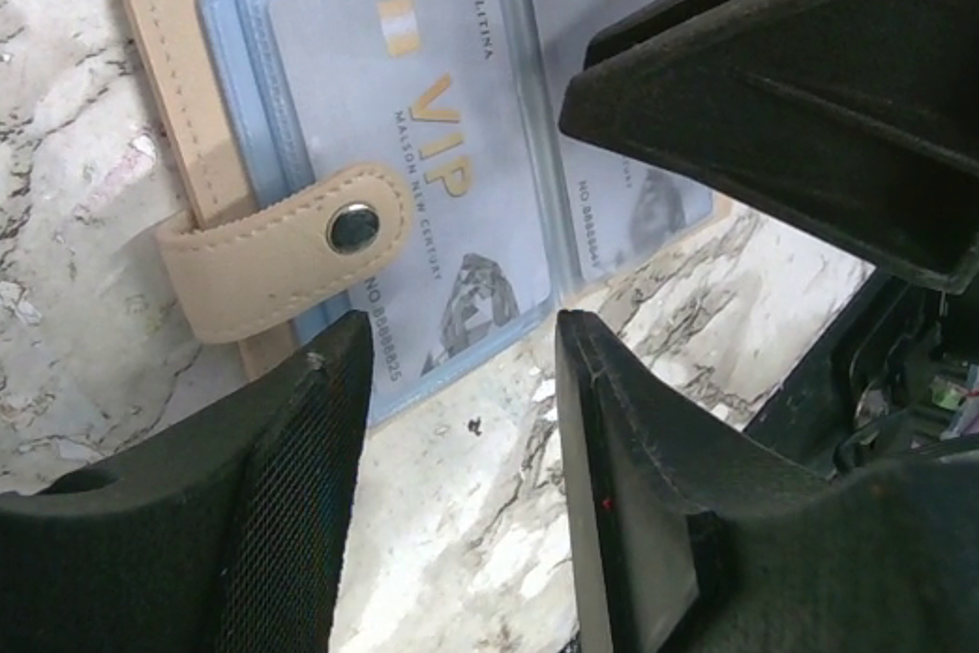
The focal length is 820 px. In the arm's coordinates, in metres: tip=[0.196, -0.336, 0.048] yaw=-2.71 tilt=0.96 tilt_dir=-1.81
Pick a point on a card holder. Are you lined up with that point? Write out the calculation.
Card holder: pixel (364, 55)
Where the gripper would land if it went straight down: (378, 298)
Error right in the image ≈ 0.001 m
Error up in the image ≈ 0.049 m
Image right, in the arm's axes = (cos(yaw), sin(yaw)) = (cos(-2.71), sin(-2.71)) = (-0.908, -0.418)
Image up, in the arm's axes = (-sin(yaw), cos(yaw)) = (0.418, -0.908)
Move = error right × image right + error up × image up = 0.001 × (-0.908, -0.418) + 0.049 × (0.418, -0.908) = (0.020, -0.045) m
Target = tip + move = (0.196, -0.336) + (0.020, -0.045) = (0.216, -0.381) m
Distance to move = √(0.020² + (-0.045)²) = 0.049 m
Lined up (within 0.02 m)? 0.049 ≥ 0.02, so no
